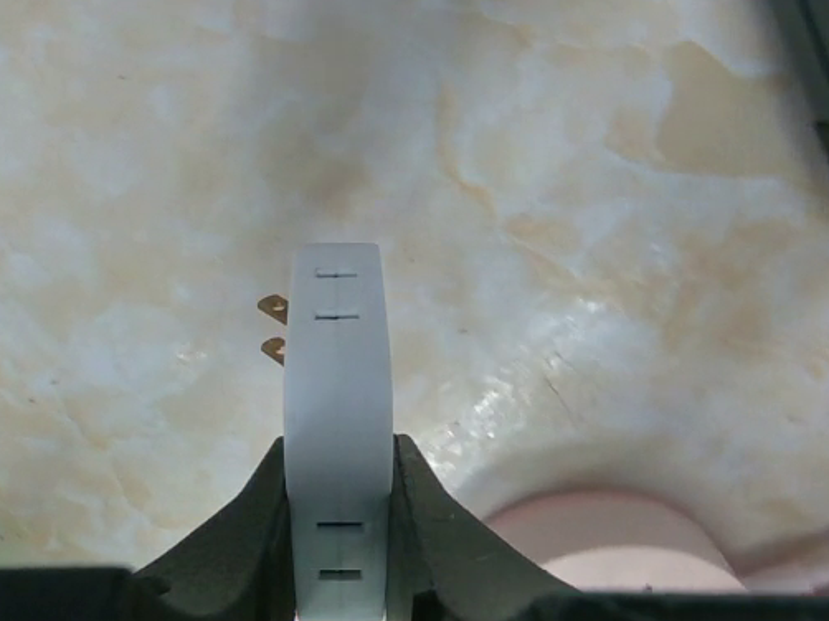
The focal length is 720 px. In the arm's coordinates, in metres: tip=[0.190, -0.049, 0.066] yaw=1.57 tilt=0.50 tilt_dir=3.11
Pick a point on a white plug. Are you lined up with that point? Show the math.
White plug: at (341, 375)
Where the gripper would land: (346, 451)
Offset right in the image ≈ -0.002 m
Offset up in the image ≈ 0.031 m
Image right, in the arm's axes = (cos(yaw), sin(yaw)) = (cos(1.57), sin(1.57)) = (0.001, 1.000)
Image up, in the arm's axes = (-sin(yaw), cos(yaw)) = (-1.000, 0.001)
Move = offset right × image right + offset up × image up = -0.002 × (0.001, 1.000) + 0.031 × (-1.000, 0.001) = (-0.031, -0.002) m
Target = tip + move = (0.190, -0.049) + (-0.031, -0.002) = (0.159, -0.051) m
Distance to move = √((-0.031)² + (-0.002)²) = 0.031 m
Lined up (within 0.02 m)? 0.031 ≥ 0.02, so no
